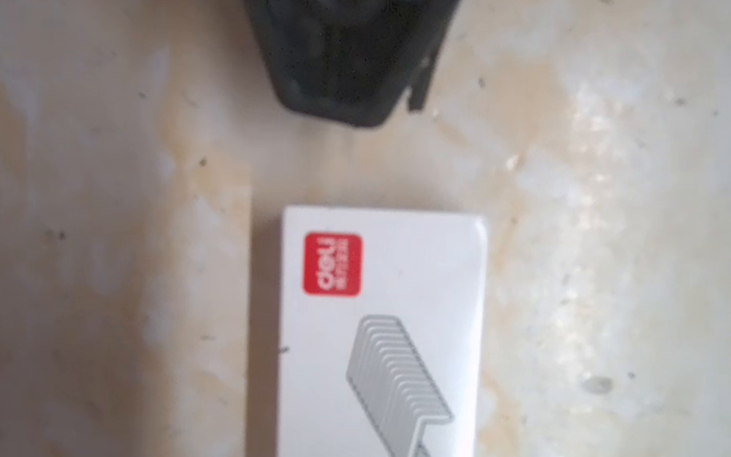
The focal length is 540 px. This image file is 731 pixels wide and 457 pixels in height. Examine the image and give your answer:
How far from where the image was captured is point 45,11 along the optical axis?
0.093 metres

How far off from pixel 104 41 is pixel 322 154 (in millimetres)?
39

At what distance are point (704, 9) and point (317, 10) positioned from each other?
0.071 m

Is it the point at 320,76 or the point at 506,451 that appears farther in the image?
the point at 506,451

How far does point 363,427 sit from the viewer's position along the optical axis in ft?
0.253

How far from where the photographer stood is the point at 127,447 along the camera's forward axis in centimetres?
9.1

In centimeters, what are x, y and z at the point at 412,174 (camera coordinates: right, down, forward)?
(0.8, -0.8, 9.4)

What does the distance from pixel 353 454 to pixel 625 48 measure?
0.078 metres

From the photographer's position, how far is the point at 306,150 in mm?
94

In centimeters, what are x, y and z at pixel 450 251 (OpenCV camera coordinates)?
(1.2, 0.3, 7.8)

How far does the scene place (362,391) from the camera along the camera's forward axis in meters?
0.077

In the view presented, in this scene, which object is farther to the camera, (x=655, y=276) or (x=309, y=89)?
(x=655, y=276)

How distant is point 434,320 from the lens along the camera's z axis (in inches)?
3.06

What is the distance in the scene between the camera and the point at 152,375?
9.2 centimetres

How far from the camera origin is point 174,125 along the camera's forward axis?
0.093 meters

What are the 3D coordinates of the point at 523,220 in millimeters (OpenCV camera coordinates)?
(28, -1, 95)

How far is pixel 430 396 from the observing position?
0.253 ft

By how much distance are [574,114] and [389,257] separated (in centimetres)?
4.3

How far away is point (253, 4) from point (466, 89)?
0.133ft

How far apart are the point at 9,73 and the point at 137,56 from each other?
0.069 ft
